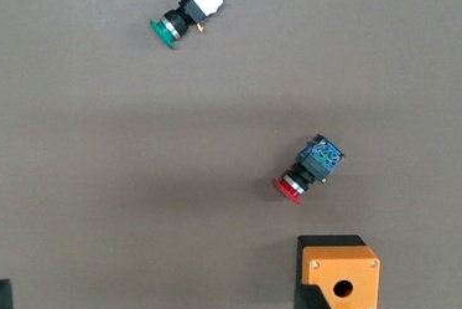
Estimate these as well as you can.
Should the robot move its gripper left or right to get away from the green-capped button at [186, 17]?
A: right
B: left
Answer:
B
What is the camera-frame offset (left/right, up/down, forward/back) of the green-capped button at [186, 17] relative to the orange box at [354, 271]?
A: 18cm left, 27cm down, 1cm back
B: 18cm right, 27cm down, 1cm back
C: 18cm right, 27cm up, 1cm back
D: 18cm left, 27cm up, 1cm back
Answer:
D
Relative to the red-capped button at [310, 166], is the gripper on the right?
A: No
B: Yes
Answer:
A
